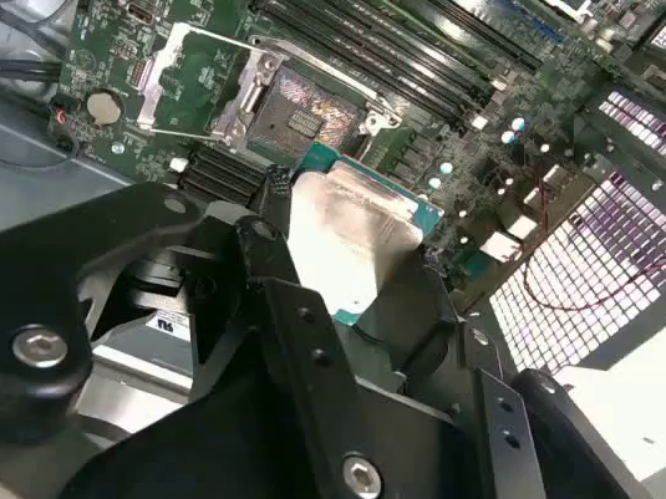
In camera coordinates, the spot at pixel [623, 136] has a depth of 270 millimetres.
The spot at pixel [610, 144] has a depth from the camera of 296 millimetres.
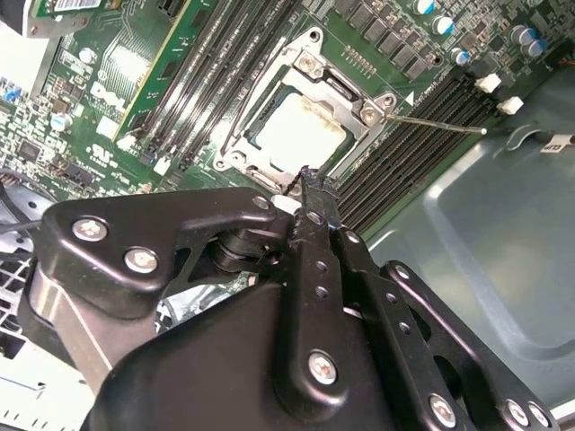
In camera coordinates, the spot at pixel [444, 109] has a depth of 206 millimetres.
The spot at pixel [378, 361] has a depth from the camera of 78 millimetres.
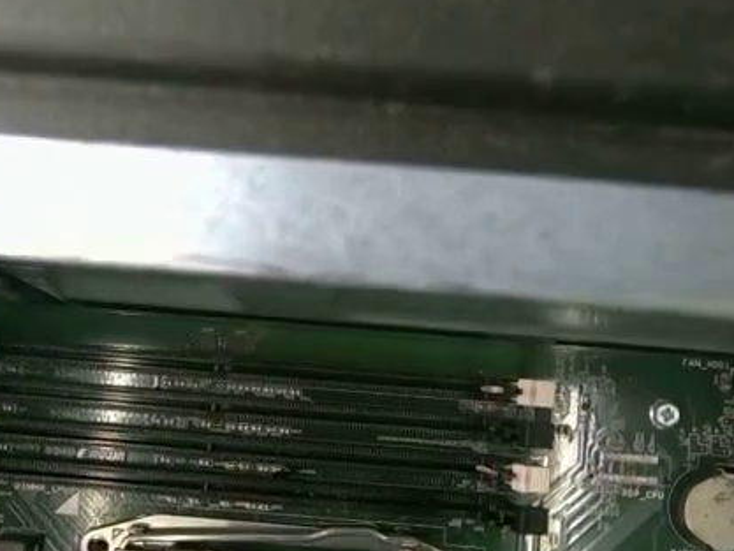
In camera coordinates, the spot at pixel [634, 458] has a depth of 187 millimetres.
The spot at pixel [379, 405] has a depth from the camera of 182 millimetres.
